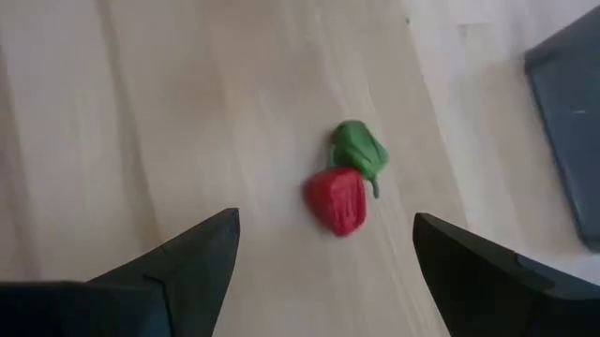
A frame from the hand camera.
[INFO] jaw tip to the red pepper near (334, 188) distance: 42 millimeters
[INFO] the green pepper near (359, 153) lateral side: right
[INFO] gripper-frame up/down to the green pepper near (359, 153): up by 8 millimeters
